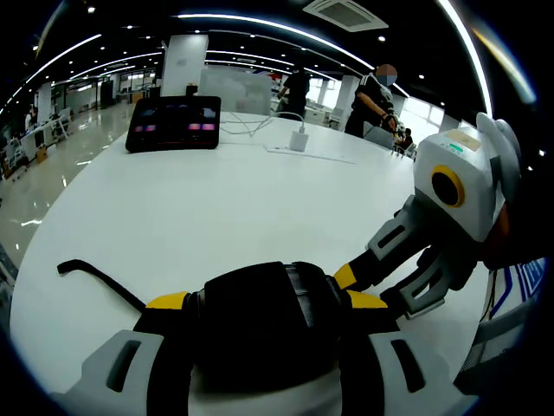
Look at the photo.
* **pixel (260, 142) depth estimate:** 50.3 centimetres.
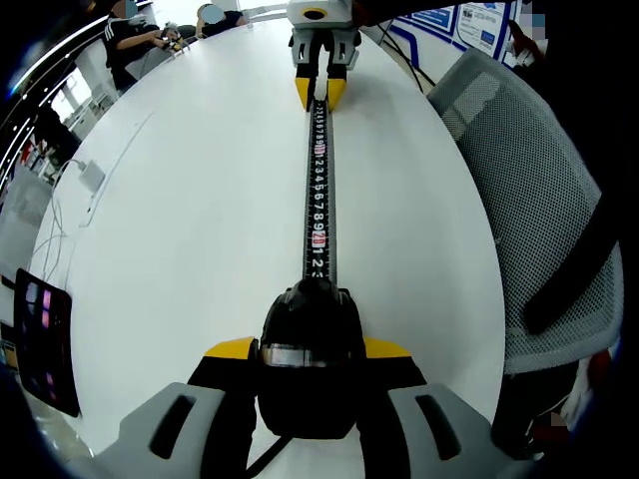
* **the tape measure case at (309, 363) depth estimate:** 7.2 centimetres.
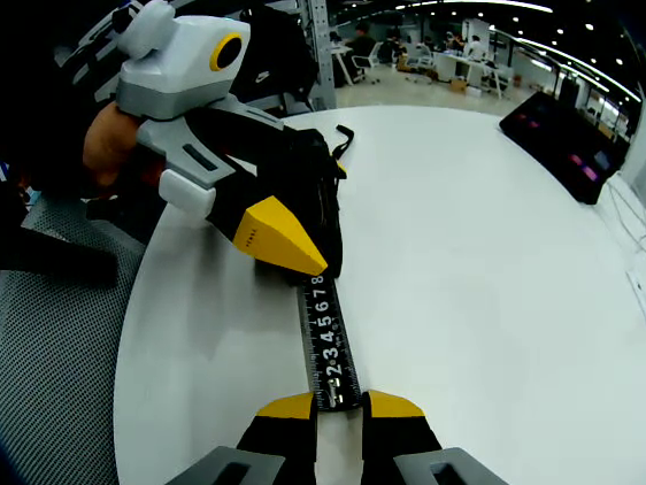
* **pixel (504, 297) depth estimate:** 13.6 centimetres.
